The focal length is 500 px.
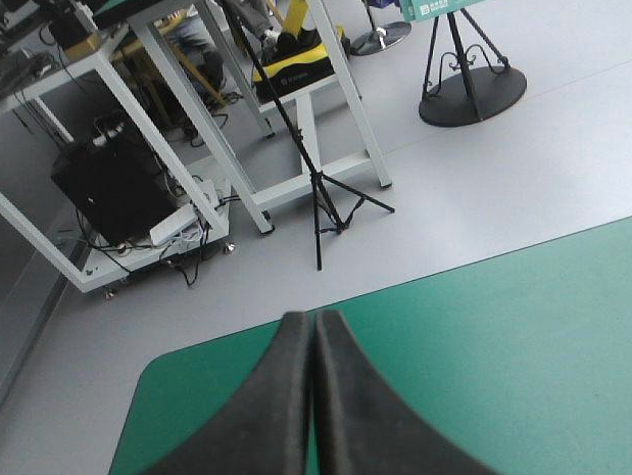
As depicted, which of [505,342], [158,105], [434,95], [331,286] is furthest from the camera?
[158,105]

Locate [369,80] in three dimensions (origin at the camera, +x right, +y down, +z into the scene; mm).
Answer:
(298, -886, 2811)

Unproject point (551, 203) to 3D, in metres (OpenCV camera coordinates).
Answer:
(0.731, -0.106, 1.583)

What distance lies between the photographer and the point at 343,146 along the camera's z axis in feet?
7.612

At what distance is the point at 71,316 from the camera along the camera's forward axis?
7.208 ft

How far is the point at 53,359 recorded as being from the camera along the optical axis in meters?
2.020

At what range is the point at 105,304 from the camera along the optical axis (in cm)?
216.3

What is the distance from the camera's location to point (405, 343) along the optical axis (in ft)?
1.694

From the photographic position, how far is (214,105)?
342.1cm

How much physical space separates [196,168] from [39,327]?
985mm

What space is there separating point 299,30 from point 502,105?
1.540 metres

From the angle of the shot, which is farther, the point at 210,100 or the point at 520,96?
the point at 210,100

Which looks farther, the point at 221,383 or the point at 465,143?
the point at 465,143

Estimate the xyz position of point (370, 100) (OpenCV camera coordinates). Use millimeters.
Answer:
(283, -716, 2614)

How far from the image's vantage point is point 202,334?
1777mm

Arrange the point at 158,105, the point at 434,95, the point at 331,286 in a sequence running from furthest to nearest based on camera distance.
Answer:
the point at 158,105, the point at 434,95, the point at 331,286

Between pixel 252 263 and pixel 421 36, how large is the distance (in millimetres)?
1855

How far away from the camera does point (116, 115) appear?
2.000m

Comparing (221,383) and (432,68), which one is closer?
(221,383)

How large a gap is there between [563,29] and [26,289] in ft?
9.041

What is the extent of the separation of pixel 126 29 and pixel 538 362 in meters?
1.678

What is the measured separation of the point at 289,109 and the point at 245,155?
0.342 m

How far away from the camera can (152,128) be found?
1.728 metres
